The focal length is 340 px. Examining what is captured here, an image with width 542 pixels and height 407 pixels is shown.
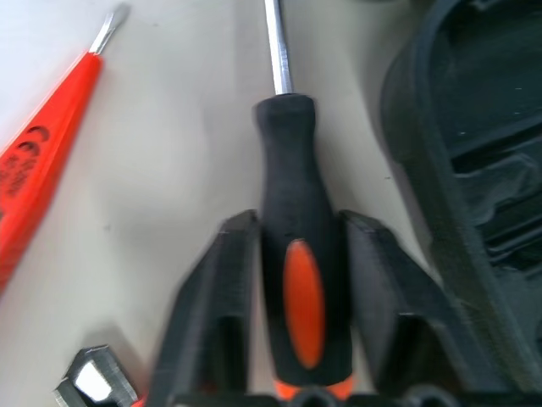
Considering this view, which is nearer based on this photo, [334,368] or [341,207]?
[334,368]

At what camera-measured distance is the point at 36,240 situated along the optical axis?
96mm

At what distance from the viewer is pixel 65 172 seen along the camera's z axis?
3.88 inches

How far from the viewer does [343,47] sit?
4.24 inches

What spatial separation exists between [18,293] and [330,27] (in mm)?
125

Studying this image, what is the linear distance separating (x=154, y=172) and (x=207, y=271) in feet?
0.155

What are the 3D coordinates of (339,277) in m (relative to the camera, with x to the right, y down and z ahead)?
(0.017, 0.018, 0.084)

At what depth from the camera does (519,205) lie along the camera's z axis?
99mm

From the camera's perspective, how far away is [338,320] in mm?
83

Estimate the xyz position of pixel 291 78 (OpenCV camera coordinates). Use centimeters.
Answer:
(0.6, -3.9, 10.2)

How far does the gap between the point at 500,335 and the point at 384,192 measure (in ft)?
0.163

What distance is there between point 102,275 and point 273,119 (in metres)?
0.067

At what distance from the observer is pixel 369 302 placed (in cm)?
7.1

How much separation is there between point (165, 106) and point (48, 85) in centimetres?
3.4

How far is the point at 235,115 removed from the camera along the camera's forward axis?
0.342 ft

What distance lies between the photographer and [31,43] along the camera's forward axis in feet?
0.326

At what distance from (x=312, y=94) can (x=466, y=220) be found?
0.058 meters

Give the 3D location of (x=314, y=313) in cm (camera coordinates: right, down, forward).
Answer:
(1.1, 2.6, 8.1)

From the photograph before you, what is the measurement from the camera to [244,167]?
0.341 feet

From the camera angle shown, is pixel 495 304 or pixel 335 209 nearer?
pixel 495 304

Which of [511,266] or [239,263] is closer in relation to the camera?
[239,263]
